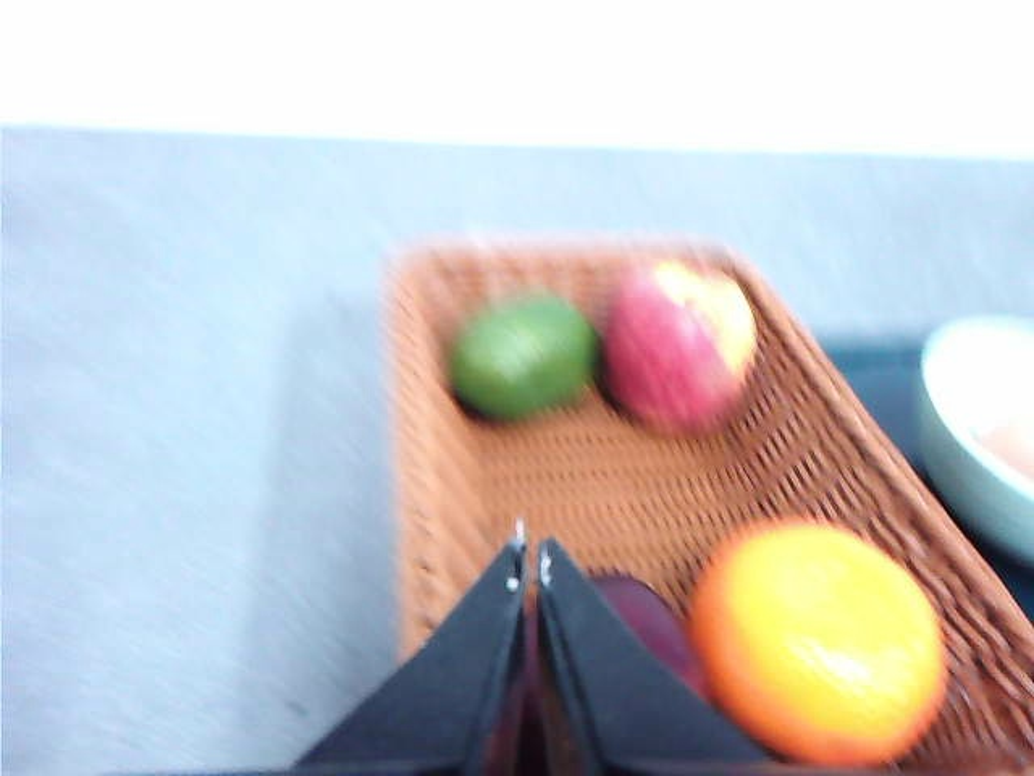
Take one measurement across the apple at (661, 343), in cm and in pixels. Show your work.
True span ≈ 6.9 cm
Edges: (604, 330), (749, 363)
Span in pixels = √((749 − 604)² + (363 − 330)²) = 149 px
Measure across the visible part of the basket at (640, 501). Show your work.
True span ≈ 21.5 cm
Edges: (395, 414), (965, 539)
Span in pixels = √((965 − 395)² + (539 − 414)²) = 584 px
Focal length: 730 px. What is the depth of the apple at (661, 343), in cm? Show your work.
Depth = focal length × true span ÷ span in pixels = 730 × 6.9 ÷ 149 = 33.8 cm
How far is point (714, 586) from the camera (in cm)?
24.5
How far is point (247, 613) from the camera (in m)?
0.285
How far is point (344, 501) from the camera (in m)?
0.332
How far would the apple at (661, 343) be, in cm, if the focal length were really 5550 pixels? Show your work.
Depth = focal length × true span ÷ span in pixels = 5550 × 6.9 ÷ 149 = 257.0 cm
